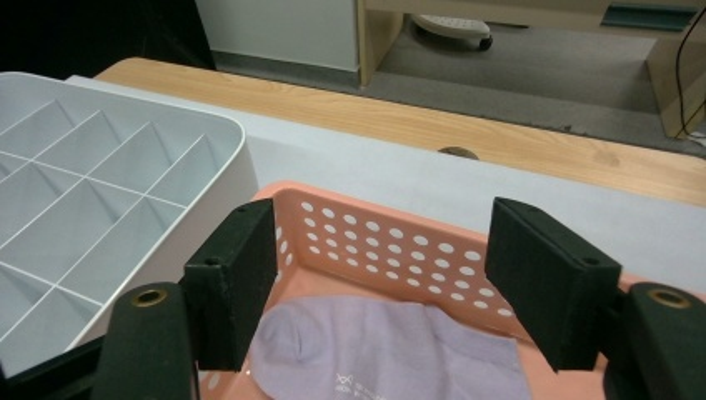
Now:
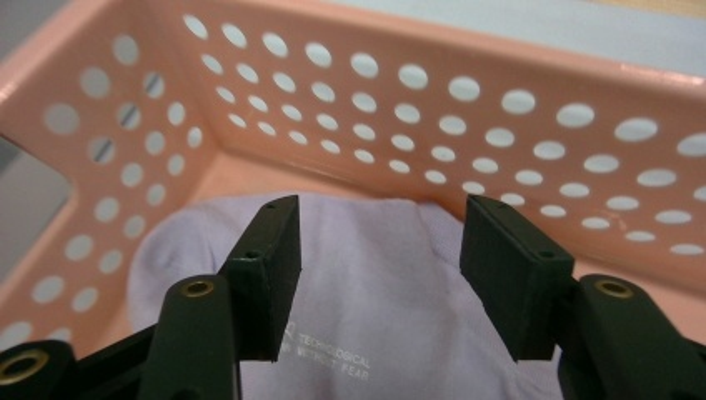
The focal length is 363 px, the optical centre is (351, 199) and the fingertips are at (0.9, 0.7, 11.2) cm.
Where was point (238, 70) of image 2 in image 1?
[325, 227]
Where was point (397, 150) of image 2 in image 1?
[412, 273]
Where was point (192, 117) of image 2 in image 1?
[289, 248]
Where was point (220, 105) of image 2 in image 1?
[306, 241]
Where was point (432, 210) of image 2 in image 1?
[433, 310]
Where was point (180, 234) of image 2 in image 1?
[278, 319]
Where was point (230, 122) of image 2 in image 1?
[309, 250]
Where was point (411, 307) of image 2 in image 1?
[421, 370]
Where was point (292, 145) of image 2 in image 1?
[346, 266]
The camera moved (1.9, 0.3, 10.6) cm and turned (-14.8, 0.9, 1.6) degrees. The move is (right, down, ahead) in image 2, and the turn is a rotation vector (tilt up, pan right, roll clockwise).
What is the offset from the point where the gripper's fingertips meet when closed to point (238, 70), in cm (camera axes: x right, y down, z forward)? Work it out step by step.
Match in image 1: (325, 227)
Lens distortion: small
Corrected for the turn = (325, 227) rotated by (14.8, -0.9, -1.6) degrees = (318, 133)
Parallax in x = 318 - 238 = 80 px
Pixels from centre = 318 - 351 = -33 px
Depth = (focal length * move right - pixels from centre * move ahead) / parallax = (363 * 1.9 - (-33) * 10.6) / 80 = (689.7 - (-349.8)) / 80 = 1039.5 / 80 = 13.0 cm
Right of the camera = (x - centre x) * depth / focal length = (238 - 351) * 13.0 / 363 = -4.0 cm
Down from the camera = (y - centre y) * depth / focal length = (70 - 199) * 13.0 / 363 = -4.6 cm
Offset = (right, down, depth) - fingertips = (-4.0, -4.6, 13.0) - (0.9, 0.7, 11.2) = (-4.9, -5.3, 1.8) cm
Would the fingertips close on that exact spot? no
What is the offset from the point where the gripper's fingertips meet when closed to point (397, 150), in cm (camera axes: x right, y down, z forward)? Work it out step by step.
Match in image 1: (412, 273)
Lens distortion: small
Corrected for the turn = (412, 273) rotated by (14.8, -0.9, -1.6) degrees = (406, 177)
Parallax in y = 177 - 150 = 27 px
Pixels from centre = 177 - 199 = -22 px
Depth = (focal length * move down - pixels from centre * move ahead) / parallax = (363 * 0.3 - (-22) * 10.6) / 27 = (108.9 - (-233.2)) / 27 = 342.1 / 27 = 12.7 cm
Right of the camera = (x - centre x) * depth / focal length = (397 - 351) * 12.7 / 363 = 1.6 cm
Down from the camera = (y - centre y) * depth / focal length = (150 - 199) * 12.7 / 363 = -1.7 cm
Offset = (right, down, depth) - fingertips = (1.6, -1.7, 12.7) - (0.9, 0.7, 11.2) = (0.7, -2.4, 1.5) cm
Would the fingertips close on that exact spot? no
